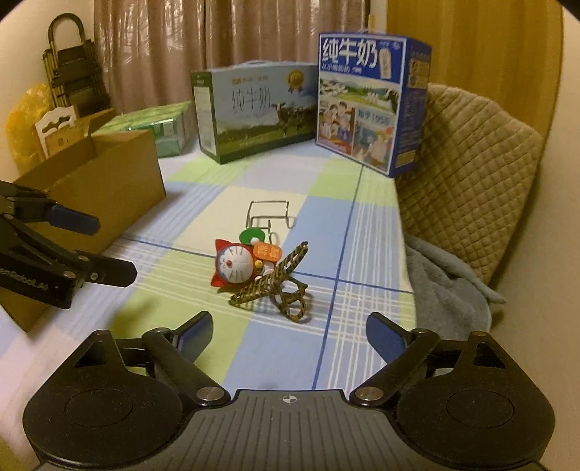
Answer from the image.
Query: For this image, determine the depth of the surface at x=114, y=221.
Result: Approx. 34.7 cm
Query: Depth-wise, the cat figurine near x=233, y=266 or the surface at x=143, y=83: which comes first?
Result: The cat figurine near x=233, y=266
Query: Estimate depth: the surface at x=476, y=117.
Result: Approx. 45.2 cm
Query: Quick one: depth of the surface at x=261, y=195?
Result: Approx. 44.1 cm
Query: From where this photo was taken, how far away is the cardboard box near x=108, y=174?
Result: Approx. 30.9 cm
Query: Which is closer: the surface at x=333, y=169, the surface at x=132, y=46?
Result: The surface at x=333, y=169
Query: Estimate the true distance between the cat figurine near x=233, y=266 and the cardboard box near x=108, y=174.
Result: Approx. 23.9 cm
